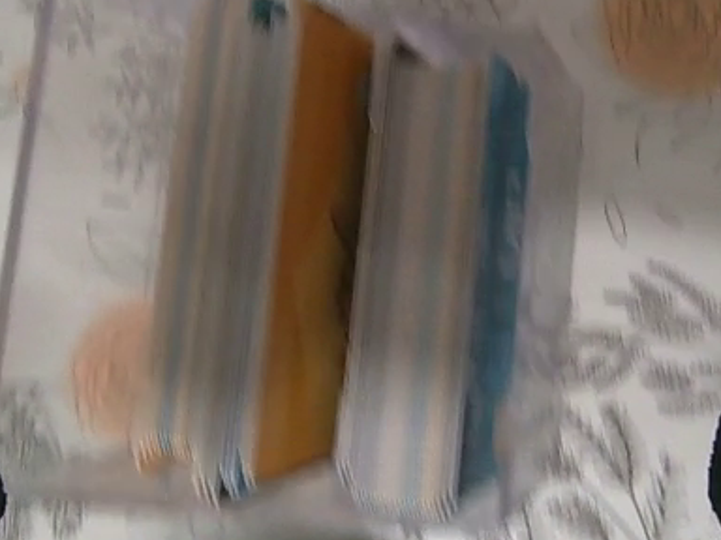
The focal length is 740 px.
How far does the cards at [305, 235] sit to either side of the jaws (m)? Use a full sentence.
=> With respect to the gripper tips, the lateral displacement of the cards at [305, 235] is 0.009 meters left.
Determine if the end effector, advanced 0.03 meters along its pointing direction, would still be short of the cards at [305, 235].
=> yes
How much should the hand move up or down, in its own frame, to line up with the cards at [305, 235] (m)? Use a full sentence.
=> In the end effector frame, the vertical misalignment between the approach axis and the cards at [305, 235] is 0.005 meters up.
